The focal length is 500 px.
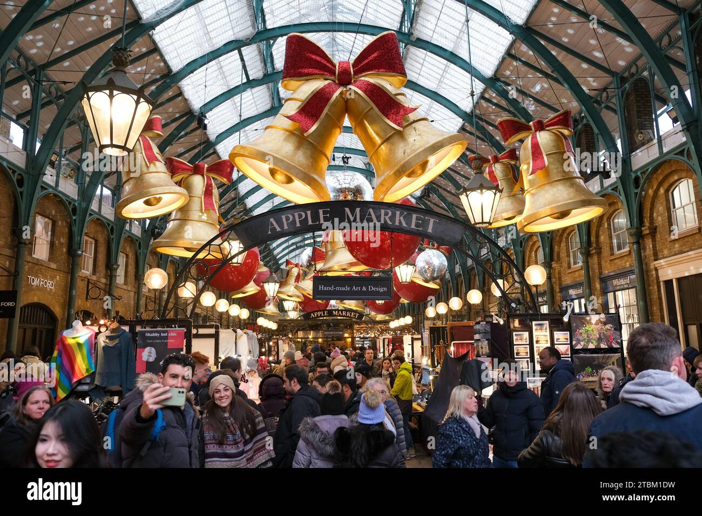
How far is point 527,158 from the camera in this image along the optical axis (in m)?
3.72

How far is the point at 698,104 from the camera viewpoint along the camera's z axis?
972 centimetres

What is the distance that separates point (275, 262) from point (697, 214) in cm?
3186

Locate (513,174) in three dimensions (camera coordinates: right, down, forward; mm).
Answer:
(1704, -876, 5234)

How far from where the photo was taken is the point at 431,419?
852 centimetres

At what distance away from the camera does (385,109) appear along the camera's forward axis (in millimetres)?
2592

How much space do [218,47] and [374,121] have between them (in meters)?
13.8

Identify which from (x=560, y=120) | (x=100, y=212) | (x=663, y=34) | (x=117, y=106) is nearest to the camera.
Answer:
(x=117, y=106)

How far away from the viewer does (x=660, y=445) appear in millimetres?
1641

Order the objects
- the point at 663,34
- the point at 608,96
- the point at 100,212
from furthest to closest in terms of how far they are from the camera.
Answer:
the point at 100,212 > the point at 608,96 > the point at 663,34

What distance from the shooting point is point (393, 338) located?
25906mm

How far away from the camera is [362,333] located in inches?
1624

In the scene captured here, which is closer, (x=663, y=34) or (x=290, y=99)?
(x=290, y=99)

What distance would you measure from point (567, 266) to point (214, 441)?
50.7 feet

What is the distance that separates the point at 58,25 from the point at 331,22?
22.9 feet

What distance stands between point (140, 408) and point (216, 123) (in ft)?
61.0

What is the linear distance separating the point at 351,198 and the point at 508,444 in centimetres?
276

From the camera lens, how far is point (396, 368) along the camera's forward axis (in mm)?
11859

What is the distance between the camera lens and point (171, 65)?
47.2 feet

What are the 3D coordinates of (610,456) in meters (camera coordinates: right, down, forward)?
(0.87, 0.67, 1.68)

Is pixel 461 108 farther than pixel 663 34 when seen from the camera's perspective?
Yes

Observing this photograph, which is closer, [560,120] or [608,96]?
[560,120]

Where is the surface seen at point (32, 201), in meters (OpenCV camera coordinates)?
(-7.79, -1.38, 12.17)
